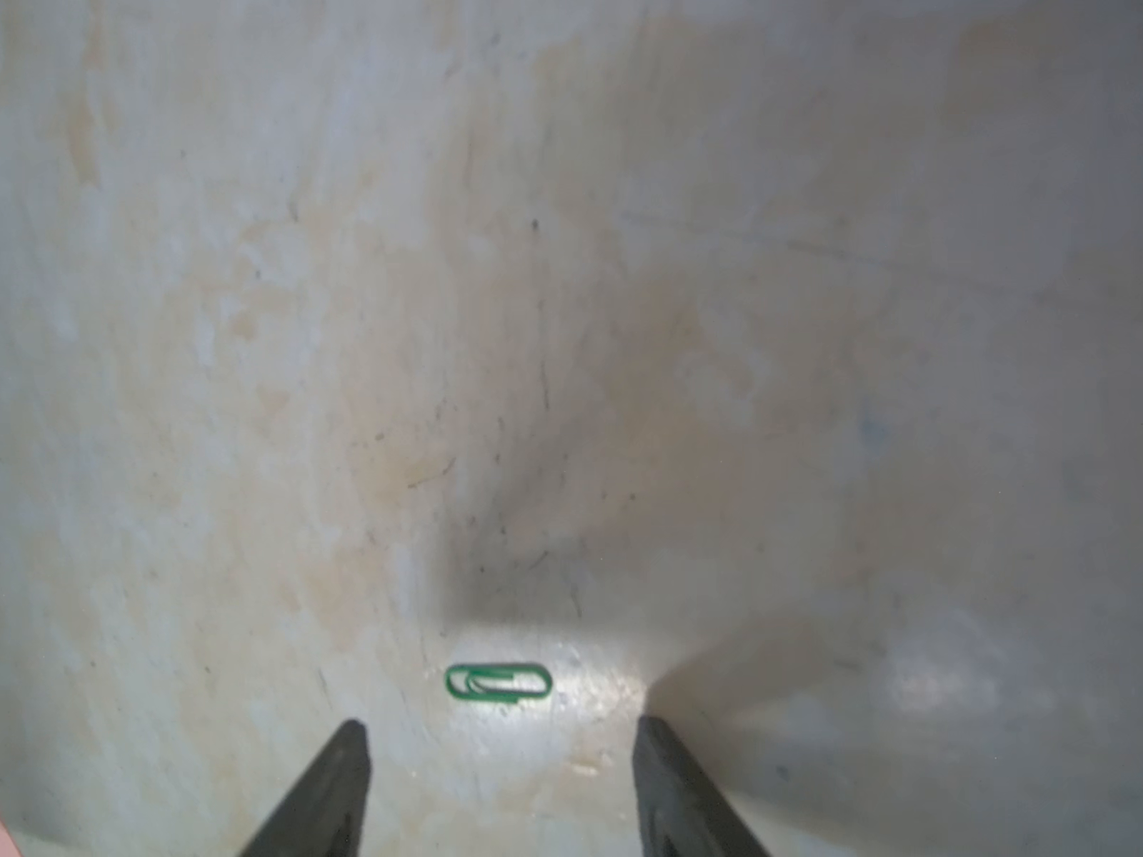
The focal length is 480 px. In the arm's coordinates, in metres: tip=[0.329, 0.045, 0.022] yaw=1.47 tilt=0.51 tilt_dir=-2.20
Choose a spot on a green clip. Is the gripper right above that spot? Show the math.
Green clip: at (498, 682)
Going straight down, the gripper lands at: (528, 698)
Error right in the picture ≈ -0.007 m
Error up in the picture ≈ 0.001 m
Picture right, in the arm's axes = (cos(yaw), sin(yaw)) = (cos(1.47), sin(1.47)) = (0.101, 0.995)
Picture up, in the arm's axes = (-sin(yaw), cos(yaw)) = (-0.995, 0.101)
Move = error right · picture right + error up · picture up = -0.007 · (0.101, 0.995) + 0.001 · (-0.995, 0.101) = (-0.002, -0.007) m
New position = tip + move = (0.329, 0.045) + (-0.002, -0.007) = (0.327, 0.038) m
Length of the move = √((-0.002)² + (-0.007)²) = 0.007 m
Lined up (within 0.02 m)? 0.007 < 0.02, so yes
